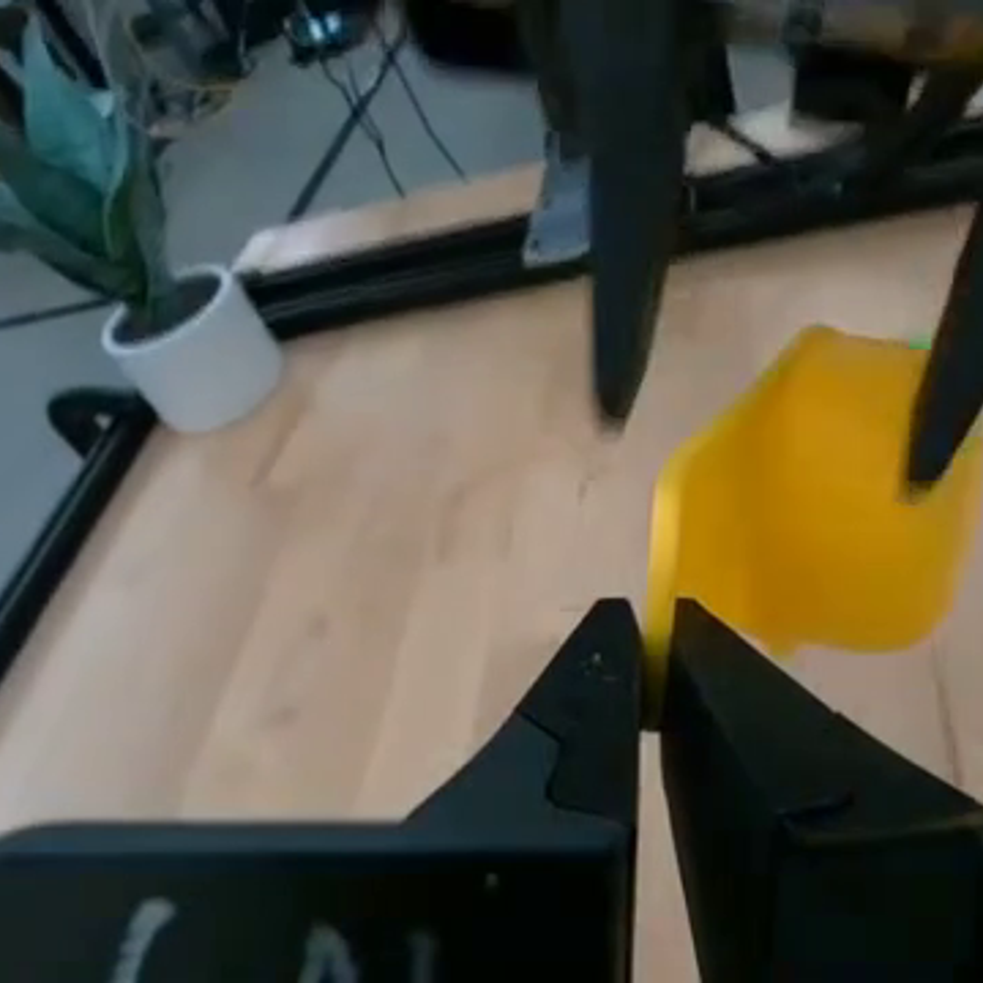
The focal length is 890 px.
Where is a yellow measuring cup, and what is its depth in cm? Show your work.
Position in the image: (798, 544)
Endpoints: (808, 642), (829, 329)
Size in the image = sqrt((829 - 808)**2 + (642 - 329)**2) = 314 px
True size ~ 5.8 cm
Depth = focal length * true size / size in the image = 890 * 5.8 / 314 = 16.4 cm
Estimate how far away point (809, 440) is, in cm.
15.5
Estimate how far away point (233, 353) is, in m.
0.593
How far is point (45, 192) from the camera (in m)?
0.509
